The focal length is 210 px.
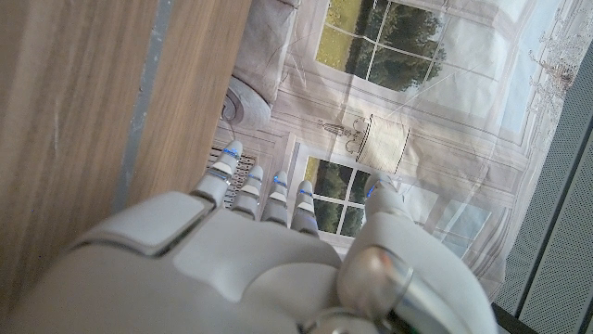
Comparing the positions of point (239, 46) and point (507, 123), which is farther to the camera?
point (507, 123)

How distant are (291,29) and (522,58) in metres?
0.538

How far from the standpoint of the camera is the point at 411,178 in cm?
53.3

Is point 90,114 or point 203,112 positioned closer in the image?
point 90,114

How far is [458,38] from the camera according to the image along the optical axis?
43.9 centimetres

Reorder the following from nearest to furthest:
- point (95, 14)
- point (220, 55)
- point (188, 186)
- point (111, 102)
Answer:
point (95, 14)
point (111, 102)
point (220, 55)
point (188, 186)

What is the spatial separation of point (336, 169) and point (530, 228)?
49.02 inches

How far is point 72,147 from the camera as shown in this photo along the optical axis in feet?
0.412

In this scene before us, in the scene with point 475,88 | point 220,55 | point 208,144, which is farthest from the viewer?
point 475,88

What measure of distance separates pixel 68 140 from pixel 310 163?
0.411 metres

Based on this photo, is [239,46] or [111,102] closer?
[111,102]

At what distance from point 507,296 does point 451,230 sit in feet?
3.231

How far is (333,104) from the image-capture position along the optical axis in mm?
472

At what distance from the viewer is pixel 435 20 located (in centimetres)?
43.6

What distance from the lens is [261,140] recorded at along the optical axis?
471 millimetres

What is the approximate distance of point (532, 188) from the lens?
1.849ft

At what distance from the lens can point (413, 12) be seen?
1.440 feet

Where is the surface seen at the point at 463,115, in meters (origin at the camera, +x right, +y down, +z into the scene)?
(0.377, -0.125, 0.475)

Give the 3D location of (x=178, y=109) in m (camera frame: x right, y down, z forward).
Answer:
(-0.143, -0.070, 0.241)

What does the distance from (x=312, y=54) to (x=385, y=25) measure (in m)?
0.171

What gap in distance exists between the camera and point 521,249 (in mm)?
1070

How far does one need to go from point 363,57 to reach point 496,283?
695mm

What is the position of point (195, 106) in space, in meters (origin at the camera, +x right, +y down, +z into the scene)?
(-0.148, -0.089, 0.292)
